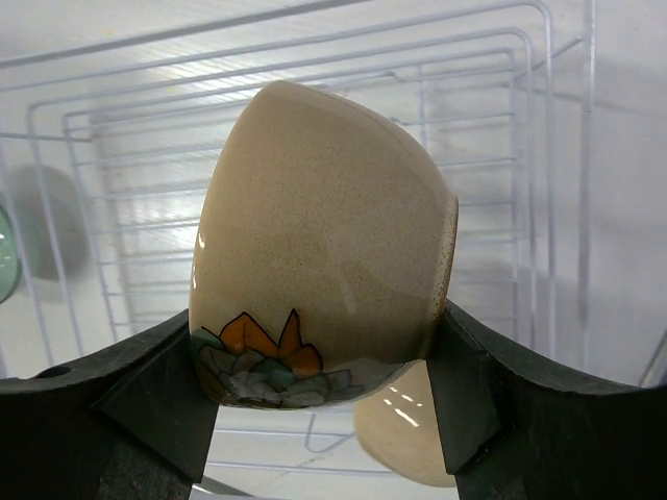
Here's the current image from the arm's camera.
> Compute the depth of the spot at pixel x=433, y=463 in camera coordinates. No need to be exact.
23 centimeters
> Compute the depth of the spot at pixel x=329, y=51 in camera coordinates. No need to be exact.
32 centimeters
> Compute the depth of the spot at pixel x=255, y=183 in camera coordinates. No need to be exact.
10 centimeters
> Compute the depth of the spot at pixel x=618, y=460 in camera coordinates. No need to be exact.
5 centimeters
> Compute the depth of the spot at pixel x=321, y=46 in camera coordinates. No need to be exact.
32 centimeters
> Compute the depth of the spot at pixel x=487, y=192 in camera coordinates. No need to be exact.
31 centimeters
